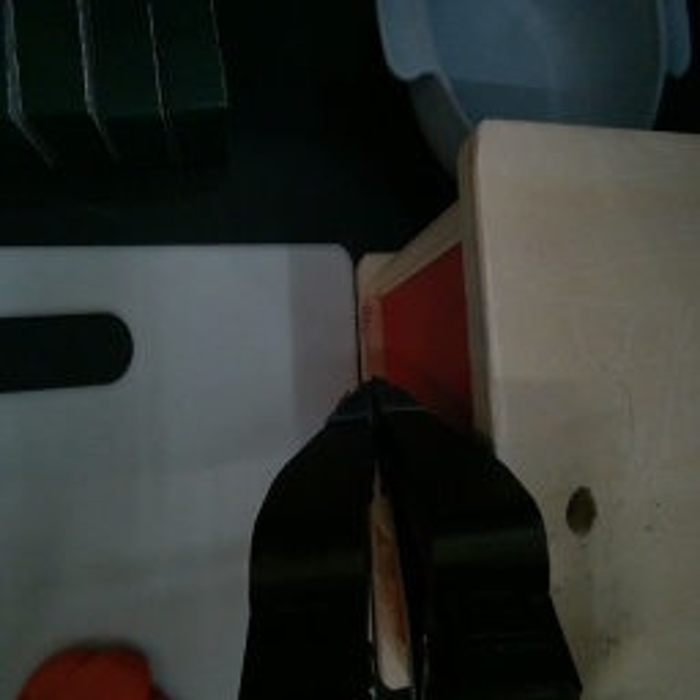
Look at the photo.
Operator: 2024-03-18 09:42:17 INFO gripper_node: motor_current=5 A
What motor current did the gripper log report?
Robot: The log reported a motor current of 5 A.
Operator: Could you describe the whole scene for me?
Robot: A black gripper points into a dimly lit scene, between a white board with a handle slot and a light wooden box with a red panel. A pale blue container and some dark green objects sit at the far side on a dark surface. Part of a red-orange item shows on the white board in the bottom left corner.
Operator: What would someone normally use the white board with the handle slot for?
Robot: Cutting and chopping food
Operator: The point at (118,501): how much farther than the point at (635,444) in cm?
Robot: Around 6.9 centimetres
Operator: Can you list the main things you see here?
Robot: White board, wooden box, pale blue container, dark green objects, red-orange item, black gripper
Operator: Estimate depth: the wooden box at pixel (589,302). Measure in cm.
Robot: Around 10.6 centimetres
